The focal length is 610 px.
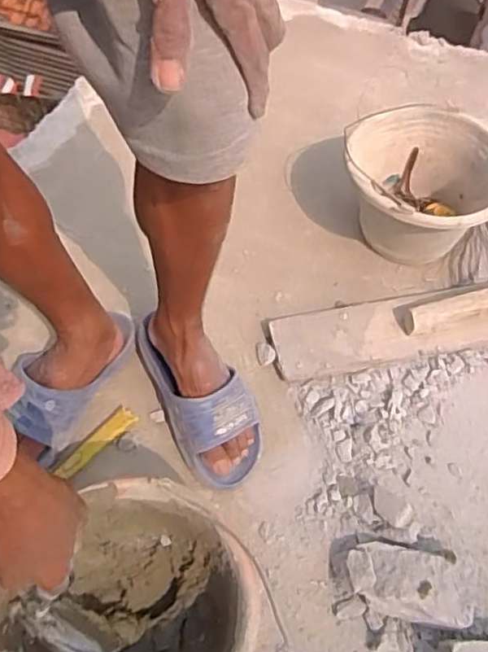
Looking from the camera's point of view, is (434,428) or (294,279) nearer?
(434,428)

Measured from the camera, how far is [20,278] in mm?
660

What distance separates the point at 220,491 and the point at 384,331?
1.143ft

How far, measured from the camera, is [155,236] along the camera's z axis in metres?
0.601

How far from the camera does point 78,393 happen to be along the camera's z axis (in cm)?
81.0

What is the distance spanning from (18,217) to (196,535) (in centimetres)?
37.0

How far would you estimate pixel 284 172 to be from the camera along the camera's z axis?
43.55 inches

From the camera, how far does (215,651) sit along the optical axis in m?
0.636

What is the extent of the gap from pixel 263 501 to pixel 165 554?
0.523ft

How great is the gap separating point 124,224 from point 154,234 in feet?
1.633

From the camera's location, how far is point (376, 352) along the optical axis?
910mm

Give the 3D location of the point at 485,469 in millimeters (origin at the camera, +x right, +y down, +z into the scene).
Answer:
(334, 198, 833)

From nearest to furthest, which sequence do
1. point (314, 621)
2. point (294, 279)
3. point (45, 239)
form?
point (45, 239)
point (314, 621)
point (294, 279)

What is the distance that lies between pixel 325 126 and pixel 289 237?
0.282 m

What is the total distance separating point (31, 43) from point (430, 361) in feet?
2.710

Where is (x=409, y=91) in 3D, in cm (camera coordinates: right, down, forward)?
(33.3, -47.0, 124.1)

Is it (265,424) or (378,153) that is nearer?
(265,424)

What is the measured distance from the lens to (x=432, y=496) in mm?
809

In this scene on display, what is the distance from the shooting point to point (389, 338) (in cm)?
92.5

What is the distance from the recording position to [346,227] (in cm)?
106.8

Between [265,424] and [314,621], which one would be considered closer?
[314,621]

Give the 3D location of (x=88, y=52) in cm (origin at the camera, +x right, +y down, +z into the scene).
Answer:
(-11.3, -19.9, 45.9)

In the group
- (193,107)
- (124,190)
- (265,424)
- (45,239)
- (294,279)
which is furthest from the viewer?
(124,190)
